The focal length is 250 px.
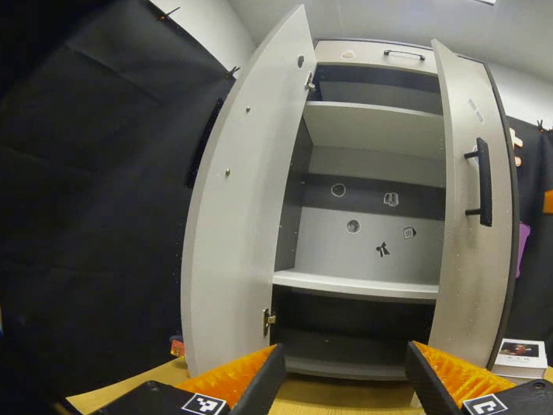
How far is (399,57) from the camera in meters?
0.491

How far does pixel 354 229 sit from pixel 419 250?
0.674 feet

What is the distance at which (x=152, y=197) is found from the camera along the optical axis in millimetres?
829

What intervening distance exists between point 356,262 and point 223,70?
125.4 centimetres

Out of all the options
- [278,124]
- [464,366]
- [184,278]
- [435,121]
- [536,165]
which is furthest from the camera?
[536,165]

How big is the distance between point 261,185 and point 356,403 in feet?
1.827

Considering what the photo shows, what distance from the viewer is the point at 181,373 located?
1.580ft

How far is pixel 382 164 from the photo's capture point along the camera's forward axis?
0.681 m

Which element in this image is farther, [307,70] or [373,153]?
[373,153]

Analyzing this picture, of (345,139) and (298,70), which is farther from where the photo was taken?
(345,139)

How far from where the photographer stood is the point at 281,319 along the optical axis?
55.4cm

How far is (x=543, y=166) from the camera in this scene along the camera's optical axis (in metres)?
0.649

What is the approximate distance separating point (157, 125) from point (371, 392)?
3.850 feet

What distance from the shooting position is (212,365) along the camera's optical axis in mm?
216

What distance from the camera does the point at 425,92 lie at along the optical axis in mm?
536

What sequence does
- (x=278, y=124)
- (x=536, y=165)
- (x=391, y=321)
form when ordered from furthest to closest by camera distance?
1. (x=536, y=165)
2. (x=391, y=321)
3. (x=278, y=124)

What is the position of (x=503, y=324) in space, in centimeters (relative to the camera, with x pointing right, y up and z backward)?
(41.8, -25.0, -26.9)

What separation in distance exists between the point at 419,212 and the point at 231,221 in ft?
1.874

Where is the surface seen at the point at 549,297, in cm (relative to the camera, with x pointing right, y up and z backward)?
(118.9, -42.9, -51.5)

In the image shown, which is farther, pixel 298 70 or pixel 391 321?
pixel 391 321

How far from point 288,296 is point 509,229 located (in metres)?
0.567

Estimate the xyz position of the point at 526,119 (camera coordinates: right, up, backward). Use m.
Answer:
(1.266, 0.647, -0.750)

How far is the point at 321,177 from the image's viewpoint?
0.725 m
